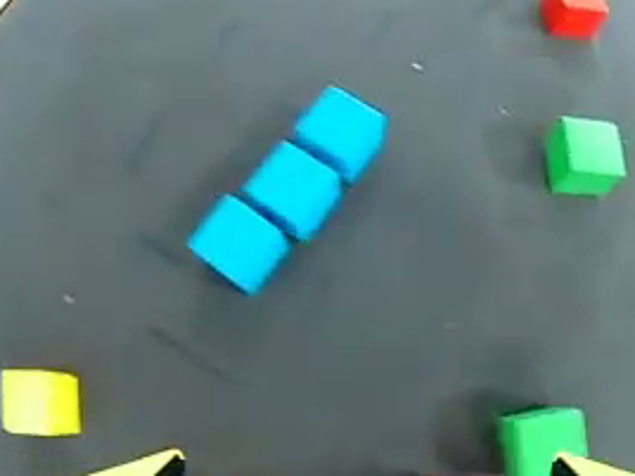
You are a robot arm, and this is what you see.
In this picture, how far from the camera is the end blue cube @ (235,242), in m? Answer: 0.214 meters.
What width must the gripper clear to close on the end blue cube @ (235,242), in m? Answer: 0.038 meters.
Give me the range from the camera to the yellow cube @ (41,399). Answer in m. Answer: 0.198 meters.
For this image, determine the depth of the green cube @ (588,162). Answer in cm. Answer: 22.2 centimeters.
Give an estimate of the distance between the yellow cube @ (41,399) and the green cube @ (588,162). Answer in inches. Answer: 11.4 inches.
